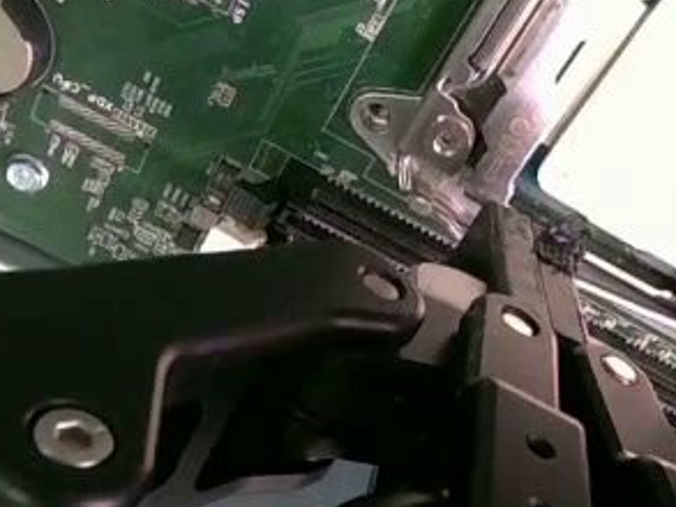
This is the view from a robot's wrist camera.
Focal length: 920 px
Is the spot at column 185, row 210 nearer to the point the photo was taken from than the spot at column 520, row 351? nope
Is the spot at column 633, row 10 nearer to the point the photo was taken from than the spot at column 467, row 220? yep
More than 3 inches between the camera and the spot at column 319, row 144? yep
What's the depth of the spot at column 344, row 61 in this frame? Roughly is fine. 6 inches
